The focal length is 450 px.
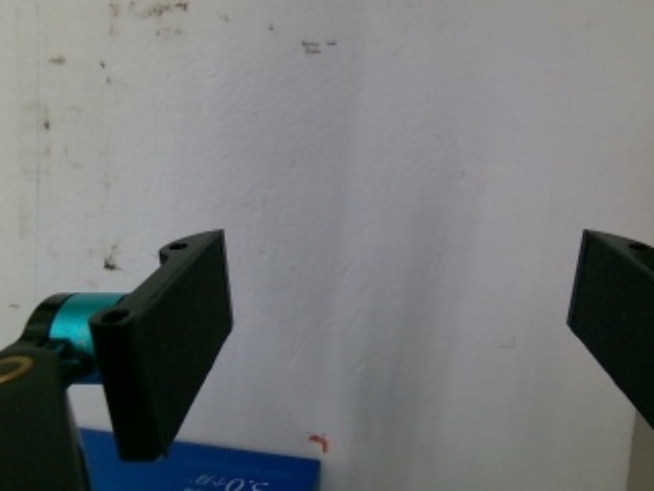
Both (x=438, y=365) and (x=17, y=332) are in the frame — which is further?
(x=17, y=332)

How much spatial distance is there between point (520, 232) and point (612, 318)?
11.5 centimetres

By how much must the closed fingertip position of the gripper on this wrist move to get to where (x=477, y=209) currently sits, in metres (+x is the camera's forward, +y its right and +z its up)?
(0.085, 0.050, 0.024)

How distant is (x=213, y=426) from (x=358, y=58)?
0.192m

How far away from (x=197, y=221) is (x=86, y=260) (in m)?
0.062

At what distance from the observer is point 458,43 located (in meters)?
0.194

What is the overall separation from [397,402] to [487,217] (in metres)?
0.097

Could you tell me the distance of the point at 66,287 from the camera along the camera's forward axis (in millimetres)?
235

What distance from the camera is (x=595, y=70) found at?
7.28 inches

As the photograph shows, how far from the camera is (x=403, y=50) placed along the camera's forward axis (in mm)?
198

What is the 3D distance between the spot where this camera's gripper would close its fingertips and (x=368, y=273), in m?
0.096

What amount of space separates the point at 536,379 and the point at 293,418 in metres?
0.118

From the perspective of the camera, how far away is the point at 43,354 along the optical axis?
0.072 meters

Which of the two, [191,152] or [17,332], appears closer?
[191,152]

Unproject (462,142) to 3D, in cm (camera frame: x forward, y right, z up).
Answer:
(19.7, 6.2, 4.7)

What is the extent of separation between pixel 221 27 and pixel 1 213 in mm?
147

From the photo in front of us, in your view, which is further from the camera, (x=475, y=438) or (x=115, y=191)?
(x=115, y=191)

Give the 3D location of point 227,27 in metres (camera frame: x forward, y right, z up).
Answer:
(0.212, -0.046, 0.102)

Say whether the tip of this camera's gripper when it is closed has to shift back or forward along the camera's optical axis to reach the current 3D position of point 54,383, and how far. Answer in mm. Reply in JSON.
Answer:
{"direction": "back", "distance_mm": 48}

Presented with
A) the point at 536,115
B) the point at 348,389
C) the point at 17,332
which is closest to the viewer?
the point at 536,115

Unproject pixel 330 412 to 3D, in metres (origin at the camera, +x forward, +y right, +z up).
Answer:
(0.216, 0.002, -0.081)

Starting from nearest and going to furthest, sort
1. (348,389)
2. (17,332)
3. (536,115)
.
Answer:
1. (536,115)
2. (348,389)
3. (17,332)

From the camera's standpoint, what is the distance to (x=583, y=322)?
98 mm

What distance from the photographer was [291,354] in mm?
217

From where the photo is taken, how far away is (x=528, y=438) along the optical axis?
20.1 centimetres

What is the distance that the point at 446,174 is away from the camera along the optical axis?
199mm

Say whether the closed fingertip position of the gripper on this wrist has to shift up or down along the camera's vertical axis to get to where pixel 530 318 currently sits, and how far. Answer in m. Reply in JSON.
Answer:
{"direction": "down", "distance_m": 0.026}
